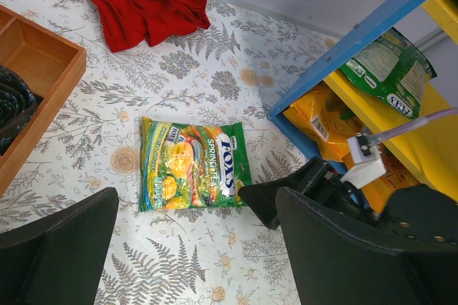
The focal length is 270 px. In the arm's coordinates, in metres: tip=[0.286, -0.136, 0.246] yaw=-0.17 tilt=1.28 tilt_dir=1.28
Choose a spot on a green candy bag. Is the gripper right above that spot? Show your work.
Green candy bag: at (196, 174)
Going straight down, the gripper lands at: (131, 233)
Offset right in the picture ≈ 0.079 m
Offset up in the picture ≈ 0.082 m
Picture right, in the arm's axes = (cos(yaw), sin(yaw)) = (cos(-0.17), sin(-0.17)) = (0.986, -0.169)
Picture up, in the arm's axes = (-sin(yaw), cos(yaw)) = (0.169, 0.986)
Move = offset right × picture right + offset up × picture up = 0.079 × (0.986, -0.169) + 0.082 × (0.169, 0.986) = (0.092, 0.068) m
Target = tip + move = (0.286, -0.136) + (0.092, 0.068) = (0.378, -0.068) m
Length of the move = √(0.092² + 0.068²) = 0.114 m
Lined up (within 0.02 m)? 0.114 ≥ 0.02, so no
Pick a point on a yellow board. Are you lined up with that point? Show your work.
Yellow board: at (432, 149)
Going straight down, the gripper lands at: (131, 233)
Offset right in the picture ≈ 0.419 m
Offset up in the picture ≈ 0.127 m
Picture right, in the arm's axes = (cos(yaw), sin(yaw)) = (cos(-0.17), sin(-0.17)) = (0.986, -0.169)
Picture up, in the arm's axes = (-sin(yaw), cos(yaw)) = (0.169, 0.986)
Move = offset right × picture right + offset up × picture up = 0.419 × (0.986, -0.169) + 0.127 × (0.169, 0.986) = (0.435, 0.054) m
Target = tip + move = (0.286, -0.136) + (0.435, 0.054) = (0.721, -0.082) m
Length of the move = √(0.435² + 0.054²) = 0.438 m
Lined up (within 0.02 m)? 0.438 ≥ 0.02, so no
